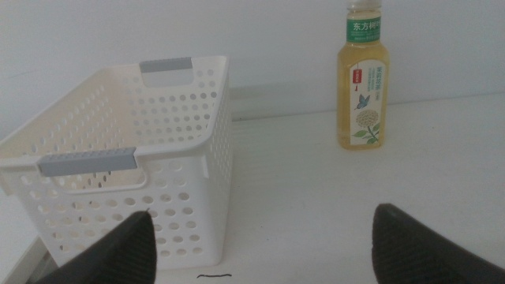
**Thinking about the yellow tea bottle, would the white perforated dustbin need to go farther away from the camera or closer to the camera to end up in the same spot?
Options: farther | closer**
farther

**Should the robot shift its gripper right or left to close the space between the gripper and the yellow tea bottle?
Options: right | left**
right

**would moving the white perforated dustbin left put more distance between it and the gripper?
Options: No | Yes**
Yes

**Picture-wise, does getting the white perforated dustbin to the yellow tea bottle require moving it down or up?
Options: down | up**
up

